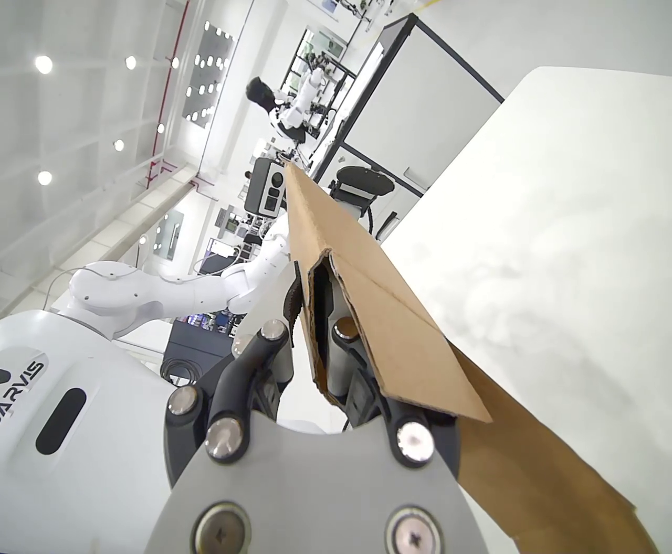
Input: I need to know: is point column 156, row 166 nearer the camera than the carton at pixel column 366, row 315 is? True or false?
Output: false
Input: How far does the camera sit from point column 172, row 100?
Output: 19.7 feet
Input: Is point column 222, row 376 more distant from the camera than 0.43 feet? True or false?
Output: false
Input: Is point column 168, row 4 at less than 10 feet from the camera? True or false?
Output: false
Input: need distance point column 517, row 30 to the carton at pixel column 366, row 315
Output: 8.6 feet
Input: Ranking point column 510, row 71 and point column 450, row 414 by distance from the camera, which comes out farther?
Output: point column 510, row 71
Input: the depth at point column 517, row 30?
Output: 5.1 feet
